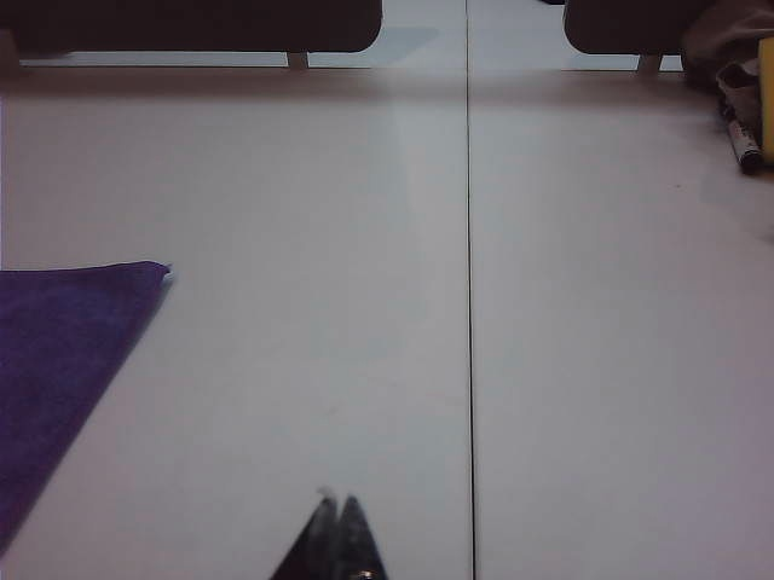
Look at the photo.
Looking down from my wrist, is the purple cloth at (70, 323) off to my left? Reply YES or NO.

YES

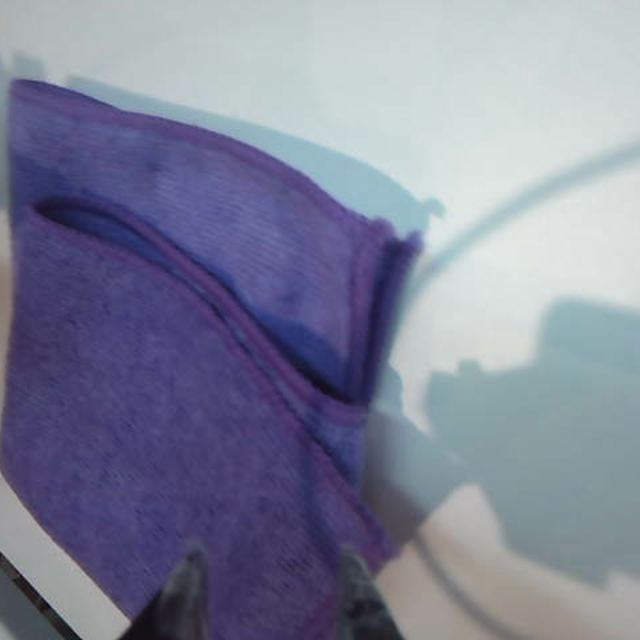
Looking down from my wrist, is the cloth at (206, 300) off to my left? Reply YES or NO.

YES

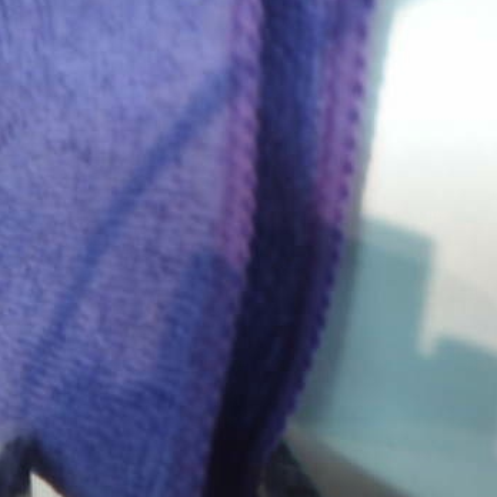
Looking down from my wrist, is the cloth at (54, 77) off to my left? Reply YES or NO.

YES

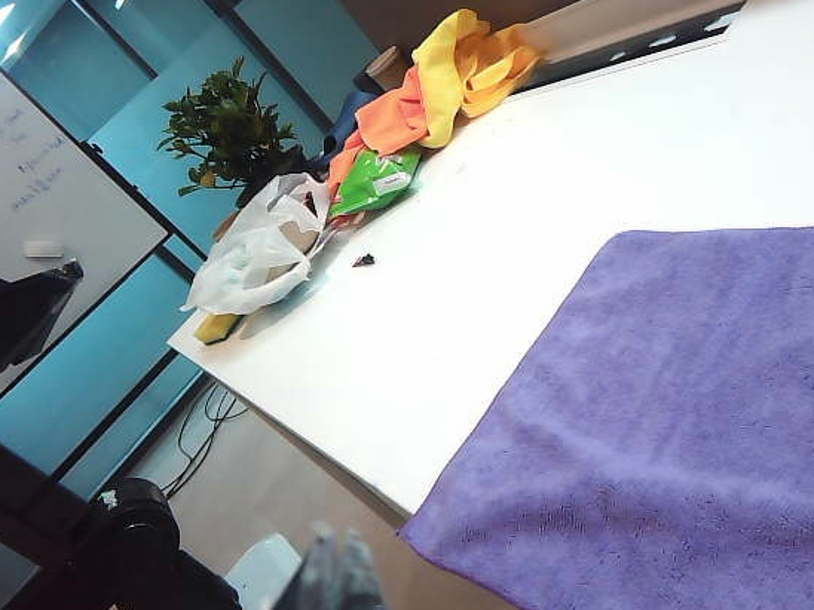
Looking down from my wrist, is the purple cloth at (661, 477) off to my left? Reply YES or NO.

NO

